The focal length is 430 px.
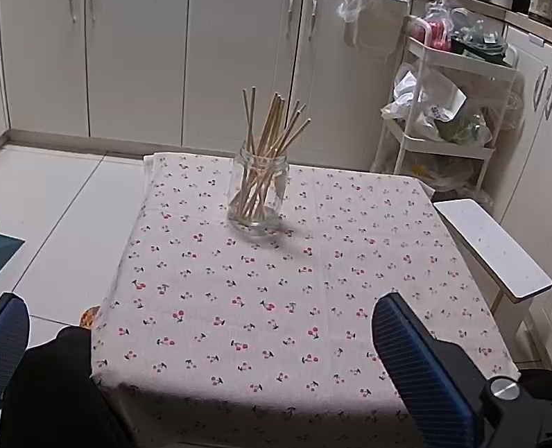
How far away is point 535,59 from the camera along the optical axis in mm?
1100

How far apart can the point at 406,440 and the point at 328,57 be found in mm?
1203

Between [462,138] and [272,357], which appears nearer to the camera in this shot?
[272,357]

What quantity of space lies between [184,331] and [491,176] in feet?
4.278

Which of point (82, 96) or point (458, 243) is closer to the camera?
point (458, 243)

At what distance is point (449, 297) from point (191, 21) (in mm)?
1166

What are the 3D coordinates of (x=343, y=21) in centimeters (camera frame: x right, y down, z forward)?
(24.0, -64.1, 126.8)

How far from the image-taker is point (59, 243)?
1.141 metres

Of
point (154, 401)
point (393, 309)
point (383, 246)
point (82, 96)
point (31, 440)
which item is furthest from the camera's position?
point (82, 96)

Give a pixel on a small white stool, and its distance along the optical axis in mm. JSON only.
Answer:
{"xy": [500, 254], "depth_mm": 978}

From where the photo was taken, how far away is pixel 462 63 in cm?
110.9

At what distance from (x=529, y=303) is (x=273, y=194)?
2.648 feet

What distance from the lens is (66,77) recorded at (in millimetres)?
1372

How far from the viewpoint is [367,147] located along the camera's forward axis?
154.0 centimetres

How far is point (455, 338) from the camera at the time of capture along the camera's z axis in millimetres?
512

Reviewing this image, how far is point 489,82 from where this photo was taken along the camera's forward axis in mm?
1197

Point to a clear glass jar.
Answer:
(259, 197)

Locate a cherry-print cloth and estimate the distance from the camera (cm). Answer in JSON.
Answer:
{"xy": [271, 316], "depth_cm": 51.1}

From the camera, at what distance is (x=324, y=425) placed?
16.66 inches

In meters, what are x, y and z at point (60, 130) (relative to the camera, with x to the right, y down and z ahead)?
(-0.847, -0.363, 1.512)
